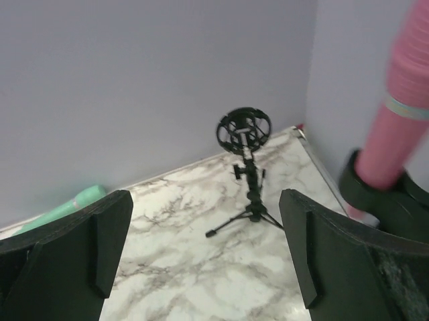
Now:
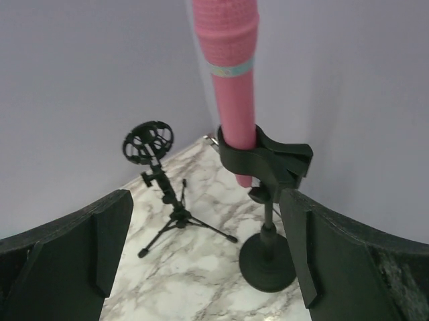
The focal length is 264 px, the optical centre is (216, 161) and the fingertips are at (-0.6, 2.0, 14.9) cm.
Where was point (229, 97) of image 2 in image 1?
[397, 138]
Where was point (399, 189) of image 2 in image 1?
out of view
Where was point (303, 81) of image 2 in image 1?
out of view
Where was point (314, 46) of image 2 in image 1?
out of view
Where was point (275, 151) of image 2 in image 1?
[419, 202]
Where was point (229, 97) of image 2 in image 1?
[396, 138]
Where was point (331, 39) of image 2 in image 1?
out of view
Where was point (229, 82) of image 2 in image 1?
[409, 124]
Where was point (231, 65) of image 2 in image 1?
[426, 107]
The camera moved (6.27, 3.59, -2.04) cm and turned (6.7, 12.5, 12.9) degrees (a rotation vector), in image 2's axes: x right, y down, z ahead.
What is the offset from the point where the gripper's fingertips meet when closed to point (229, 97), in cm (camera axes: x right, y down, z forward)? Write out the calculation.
Same point in image 1: (397, 138)
Lens distortion: small
Corrected for the turn = (397, 138) rotated by (-6.7, -12.5, -12.9) degrees = (316, 140)
Disparity in x = 316 - 229 = 87 px
Pixels from centre = 316 - 216 = 100 px
Depth = (focal length * move right - pixels from centre * move ahead) / disparity = (264 * 6.27 - 100 * (-2.04)) / 87 = (1655.28 - (-204)) / 87 = 1859.28 / 87 = 21.4 cm
Right of the camera = (x - centre x) * depth / focal length = (229 - 216) * 21.4 / 264 = 1.1 cm
Down from the camera = (y - centre y) * depth / focal length = (97 - 161) * 21.4 / 264 = -5.2 cm
From the fingertips = (right, down, depth) - fingertips = (1.1, -5.2, 21.4) - (-0.6, 2.0, 14.9) = (1.7, -7.2, 6.5) cm
Between the fingers? no
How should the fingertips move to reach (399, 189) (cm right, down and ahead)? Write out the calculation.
Same point in image 1: out of view, so can't triangulate
Estimated depth ≈ 29.8 cm
Right of the camera ≈ 21.0 cm
Down from the camera ≈ 3.2 cm
From the fingertips = (right, down, depth) - fingertips = (21.0, 3.2, 29.8) - (-0.6, 2.0, 14.9) = (21.6, 1.2, 14.9) cm
Between the fingers? no
